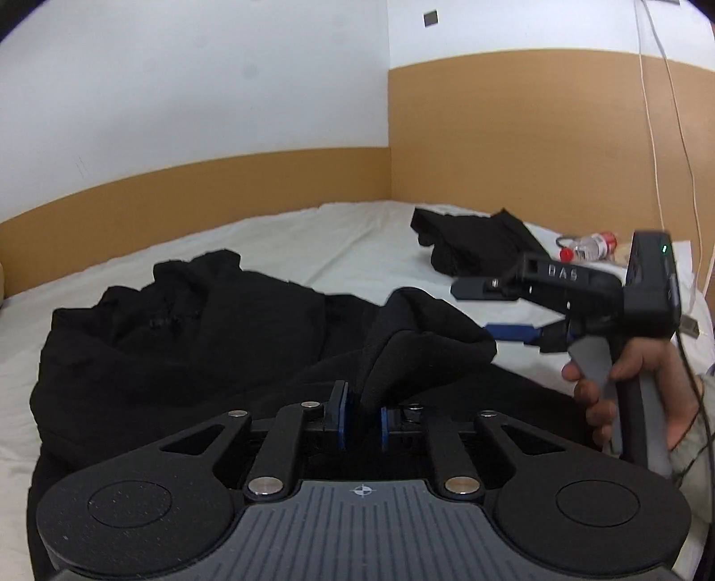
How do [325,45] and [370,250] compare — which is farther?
[325,45]

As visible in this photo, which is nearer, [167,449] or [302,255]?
[167,449]

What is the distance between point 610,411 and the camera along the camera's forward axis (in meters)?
0.182

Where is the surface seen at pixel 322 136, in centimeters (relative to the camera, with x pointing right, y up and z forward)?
(-14.5, 58.3, 104.5)

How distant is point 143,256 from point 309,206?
1.840 ft

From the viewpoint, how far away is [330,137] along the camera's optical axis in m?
1.062

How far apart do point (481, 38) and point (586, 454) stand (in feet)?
3.900

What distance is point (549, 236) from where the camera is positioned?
0.807 m

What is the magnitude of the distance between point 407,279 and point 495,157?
0.615 meters

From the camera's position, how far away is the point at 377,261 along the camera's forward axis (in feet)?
2.191

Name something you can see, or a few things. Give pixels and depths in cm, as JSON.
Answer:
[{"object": "white-sheeted bed", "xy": [313, 237], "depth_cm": 82.6}, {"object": "crumpled black fabric garment", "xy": [187, 339], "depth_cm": 37.3}]

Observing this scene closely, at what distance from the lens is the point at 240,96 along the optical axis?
834 mm

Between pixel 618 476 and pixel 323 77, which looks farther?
pixel 323 77

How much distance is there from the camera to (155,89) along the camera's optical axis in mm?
675

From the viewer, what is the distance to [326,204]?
111.4 cm

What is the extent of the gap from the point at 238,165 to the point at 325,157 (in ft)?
0.994

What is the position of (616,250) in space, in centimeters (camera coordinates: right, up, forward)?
(63.6, 13.9, 66.3)

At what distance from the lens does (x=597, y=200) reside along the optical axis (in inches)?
27.76
